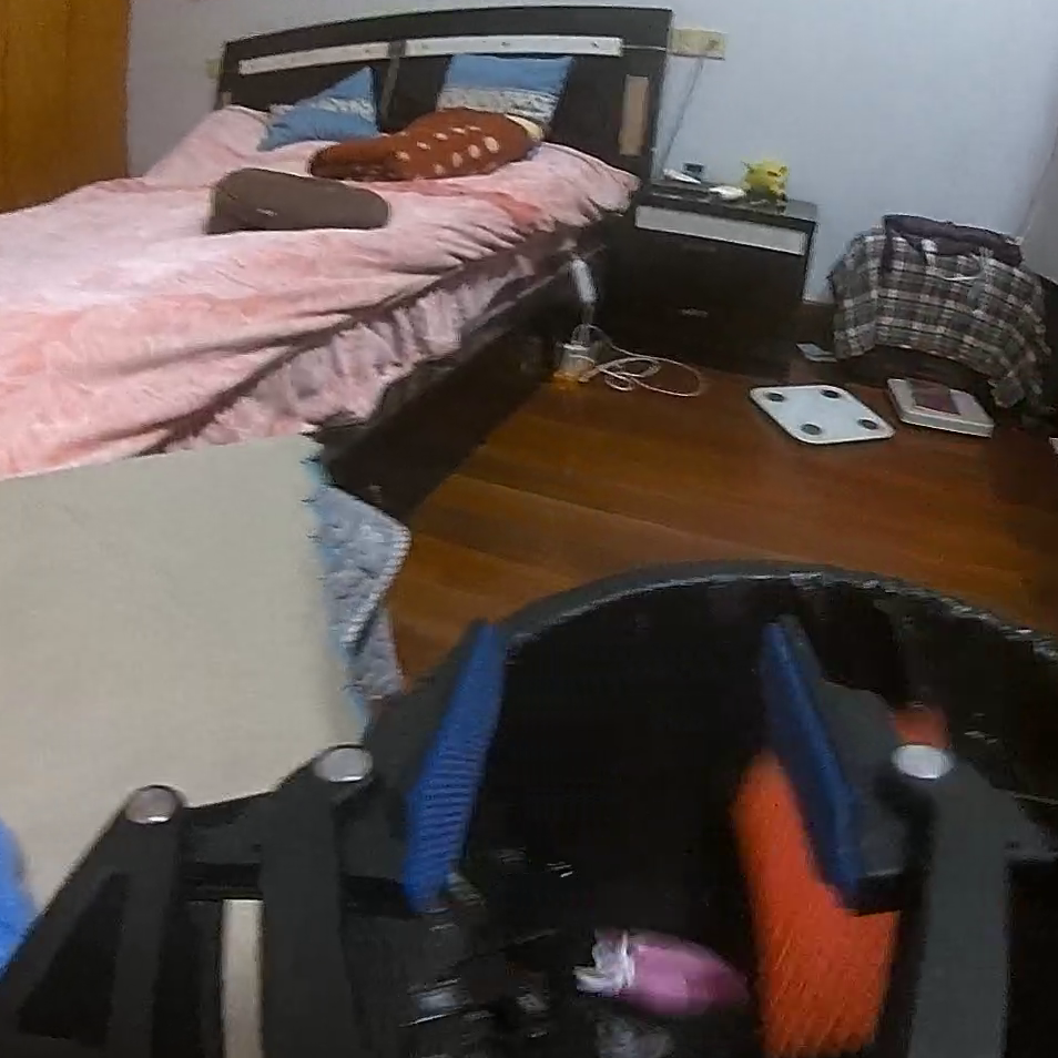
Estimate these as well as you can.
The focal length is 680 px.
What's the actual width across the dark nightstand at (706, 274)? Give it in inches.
I'd estimate 20.8 in.
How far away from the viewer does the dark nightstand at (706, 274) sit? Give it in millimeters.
Estimated at 1753 mm.
